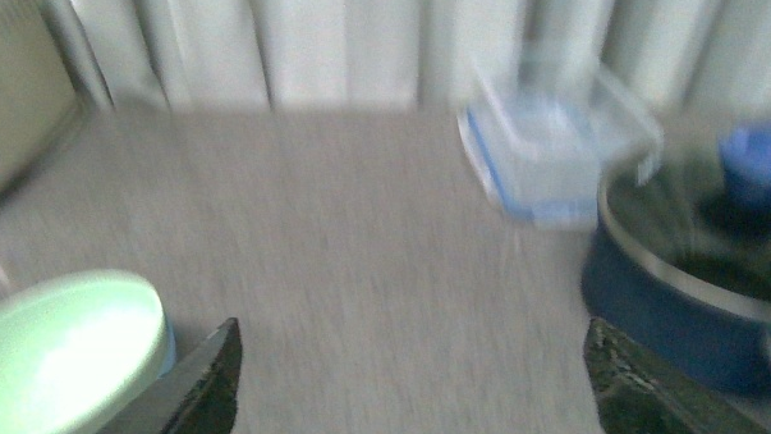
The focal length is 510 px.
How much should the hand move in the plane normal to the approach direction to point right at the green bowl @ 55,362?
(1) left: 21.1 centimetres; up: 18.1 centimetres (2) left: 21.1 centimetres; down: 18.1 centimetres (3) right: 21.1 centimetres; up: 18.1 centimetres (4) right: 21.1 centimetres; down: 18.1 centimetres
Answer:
2
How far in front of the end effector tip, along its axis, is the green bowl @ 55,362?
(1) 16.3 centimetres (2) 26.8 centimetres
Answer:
1
